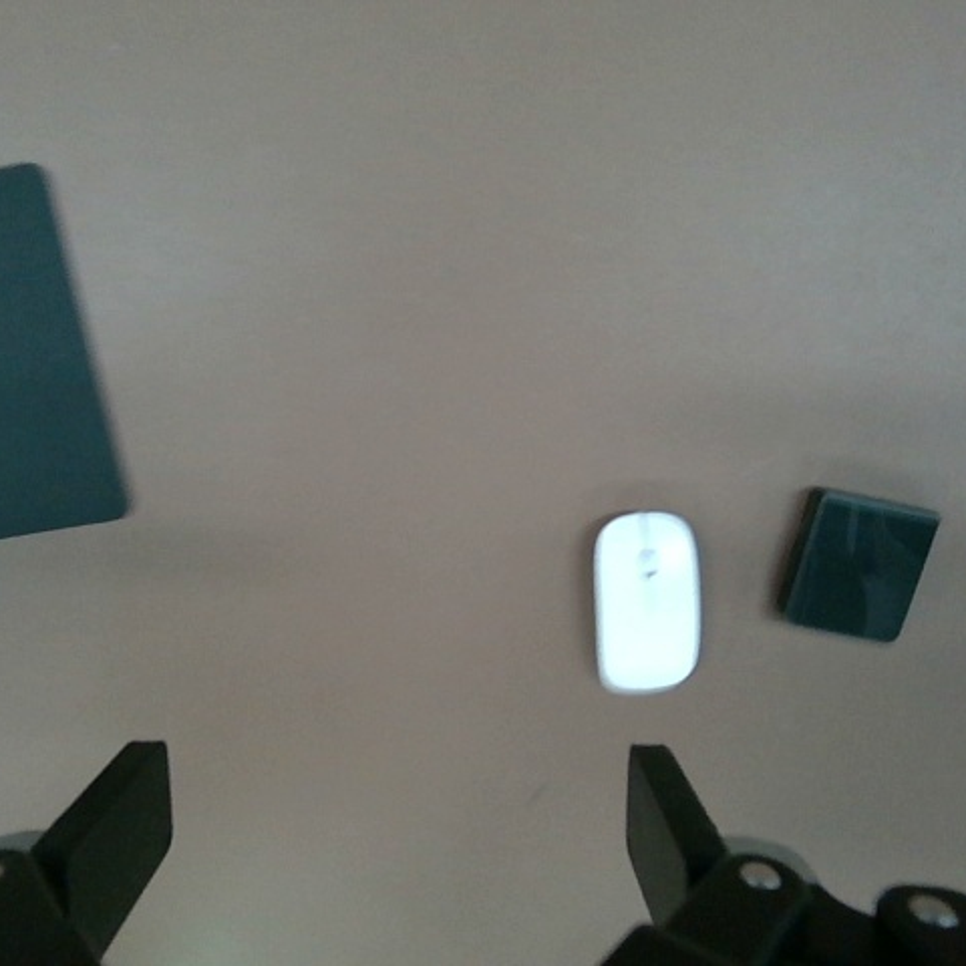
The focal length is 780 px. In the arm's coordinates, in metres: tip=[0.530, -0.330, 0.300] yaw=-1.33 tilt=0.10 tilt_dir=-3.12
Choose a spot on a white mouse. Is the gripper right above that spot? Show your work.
White mouse: at (645, 558)
Where the gripper would land: (440, 501)
Gap right in the image ≈ 0.118 m
Gap up in the image ≈ -0.031 m
Image right, in the arm's axes = (cos(yaw), sin(yaw)) = (cos(-1.33), sin(-1.33)) = (0.238, -0.971)
Image up, in the arm's axes = (-sin(yaw), cos(yaw)) = (0.971, 0.238)
Move = gap right * image right + gap up * image up = 0.118 * (0.238, -0.971) + (-0.031) * (0.971, 0.238) = (-0.002, -0.122) m
Goal = tip + move = (0.530, -0.330) + (-0.002, -0.122) = (0.528, -0.452) m
Length of the move = sqrt((-0.002)^2 + (-0.122)^2) = 0.122 m
Lined up (within 0.02 m)? 0.122 >= 0.02, so no
